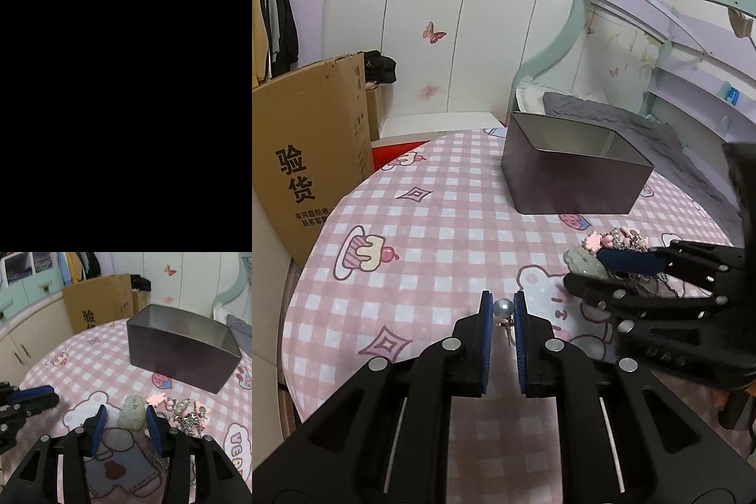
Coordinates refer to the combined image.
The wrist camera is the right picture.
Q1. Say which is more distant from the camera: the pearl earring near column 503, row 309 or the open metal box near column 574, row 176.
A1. The open metal box is deeper.

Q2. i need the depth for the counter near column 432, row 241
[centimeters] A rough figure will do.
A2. That's 18 centimeters.

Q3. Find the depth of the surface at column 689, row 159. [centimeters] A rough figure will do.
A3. Its depth is about 116 centimeters.

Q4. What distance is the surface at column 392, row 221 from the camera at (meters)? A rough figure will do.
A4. Approximately 0.19 meters.

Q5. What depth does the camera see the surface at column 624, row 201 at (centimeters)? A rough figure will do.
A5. Somewhere near 23 centimeters.

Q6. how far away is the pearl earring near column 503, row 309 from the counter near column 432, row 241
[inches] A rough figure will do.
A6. Estimated: 3 inches.

